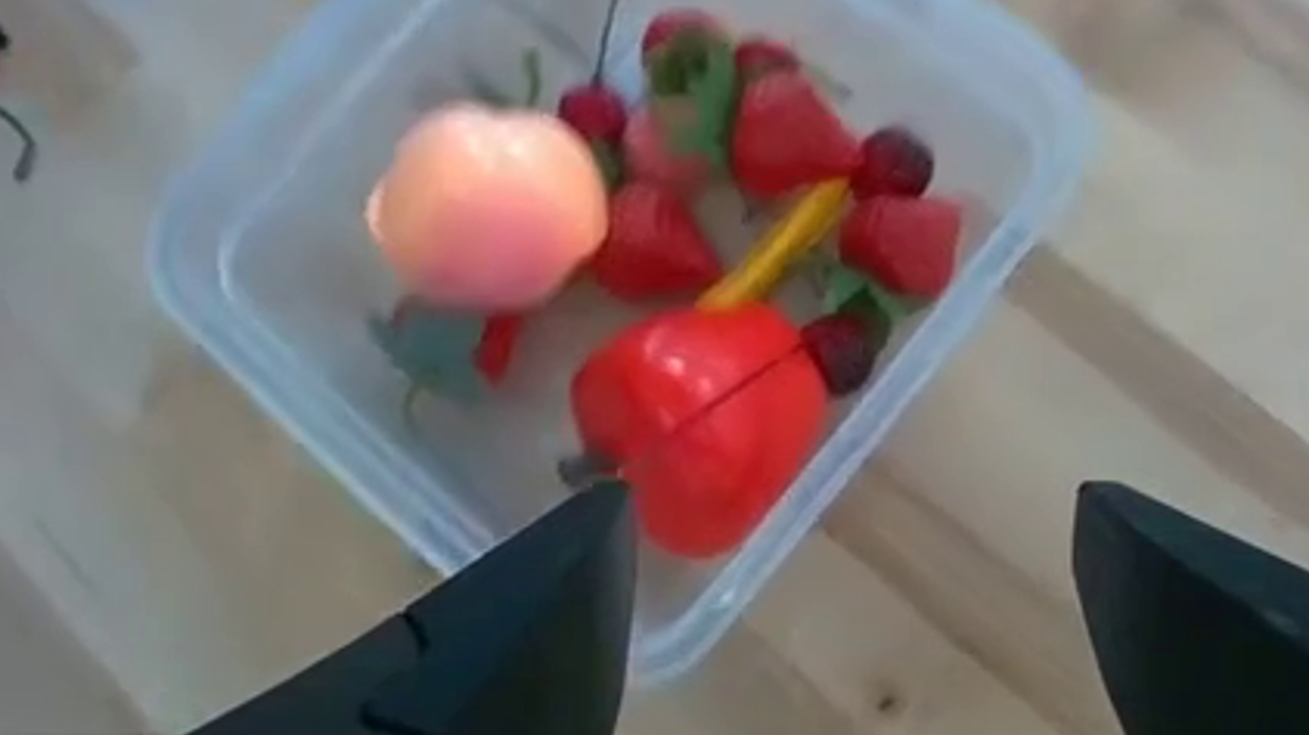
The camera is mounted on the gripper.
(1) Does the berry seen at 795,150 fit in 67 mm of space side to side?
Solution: yes
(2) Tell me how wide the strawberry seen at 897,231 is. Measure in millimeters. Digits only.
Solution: 30
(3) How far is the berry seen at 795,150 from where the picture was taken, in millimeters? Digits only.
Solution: 259
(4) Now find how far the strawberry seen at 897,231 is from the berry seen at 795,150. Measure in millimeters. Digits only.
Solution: 33
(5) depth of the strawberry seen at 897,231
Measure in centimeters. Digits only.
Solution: 25.6
